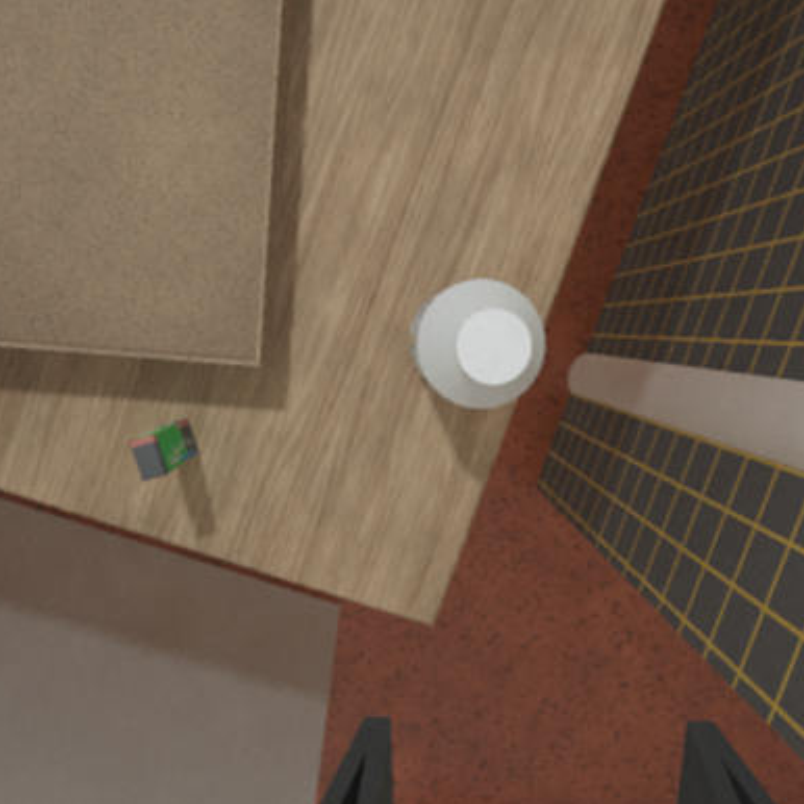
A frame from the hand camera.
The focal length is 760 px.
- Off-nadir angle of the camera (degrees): 6°
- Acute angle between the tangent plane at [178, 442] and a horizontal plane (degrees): 90°
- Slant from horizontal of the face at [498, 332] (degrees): 0°
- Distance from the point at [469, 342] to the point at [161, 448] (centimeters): 16 cm
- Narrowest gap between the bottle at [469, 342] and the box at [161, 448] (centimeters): 12 cm
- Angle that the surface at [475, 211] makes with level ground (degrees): 0°
